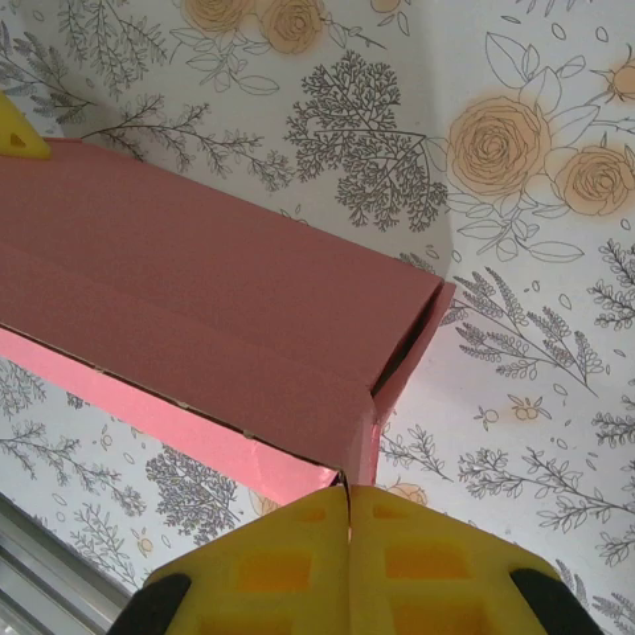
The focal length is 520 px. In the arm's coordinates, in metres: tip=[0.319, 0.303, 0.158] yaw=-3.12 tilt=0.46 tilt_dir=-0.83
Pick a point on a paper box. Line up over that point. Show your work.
Paper box: pixel (269, 334)
Spot straight below the gripper: (444, 366)
Error right in the image ~ -0.033 m
Error up in the image ~ 0.028 m
Image right, in the arm's axes = (cos(yaw), sin(yaw)) = (cos(-3.12), sin(-3.12)) = (-1.000, -0.022)
Image up, in the arm's axes = (-sin(yaw), cos(yaw)) = (0.022, -1.000)
Move = error right * image right + error up * image up = -0.033 * (-1.000, -0.022) + 0.028 * (0.022, -1.000) = (0.034, -0.027) m
New position = tip + move = (0.319, 0.303) + (0.034, -0.027) = (0.353, 0.276) m
Distance to move = sqrt(0.034**2 + (-0.027)**2) = 0.043 m
Lined up before moving (within 0.02 m)? 0.043 >= 0.02, so no
